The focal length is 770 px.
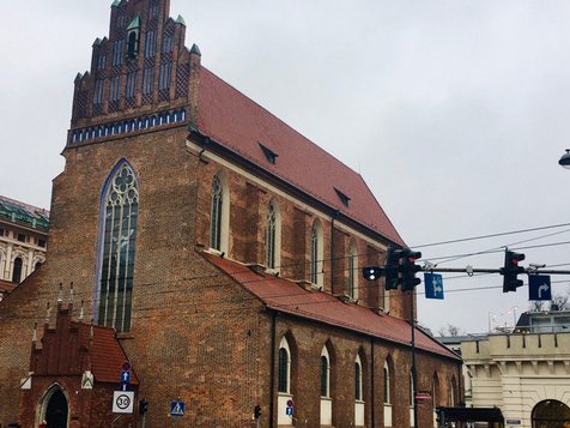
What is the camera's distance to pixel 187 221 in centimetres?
3679

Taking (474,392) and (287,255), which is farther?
(287,255)

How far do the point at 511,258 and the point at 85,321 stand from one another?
83.3 feet

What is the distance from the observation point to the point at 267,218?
44.1 m

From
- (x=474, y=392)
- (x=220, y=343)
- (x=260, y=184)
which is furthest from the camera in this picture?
(x=260, y=184)

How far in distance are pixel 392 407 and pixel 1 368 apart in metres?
23.3

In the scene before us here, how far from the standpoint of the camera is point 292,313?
36.8m

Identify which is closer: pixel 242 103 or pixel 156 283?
pixel 156 283

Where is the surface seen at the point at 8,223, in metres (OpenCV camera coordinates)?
(-21.07, 0.73, 57.70)

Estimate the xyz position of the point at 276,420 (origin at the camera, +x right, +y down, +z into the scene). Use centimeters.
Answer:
(-42, 926, 3457)

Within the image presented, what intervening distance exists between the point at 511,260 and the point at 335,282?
109 feet

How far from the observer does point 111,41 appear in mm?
41991

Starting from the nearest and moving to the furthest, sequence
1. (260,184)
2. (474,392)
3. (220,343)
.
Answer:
(474,392)
(220,343)
(260,184)

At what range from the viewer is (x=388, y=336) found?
4754 centimetres

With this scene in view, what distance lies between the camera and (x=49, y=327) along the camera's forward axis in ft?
117

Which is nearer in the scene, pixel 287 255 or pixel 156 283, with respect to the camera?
pixel 156 283

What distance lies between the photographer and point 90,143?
135ft

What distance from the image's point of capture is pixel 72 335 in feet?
113

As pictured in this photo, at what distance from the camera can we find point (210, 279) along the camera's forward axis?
116ft

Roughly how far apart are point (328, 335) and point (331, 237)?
1127 cm

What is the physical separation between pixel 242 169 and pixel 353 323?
36.1ft

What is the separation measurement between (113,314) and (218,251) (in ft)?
20.3

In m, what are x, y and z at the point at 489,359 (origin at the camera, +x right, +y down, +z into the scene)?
(7.44, 5.29, 28.43)
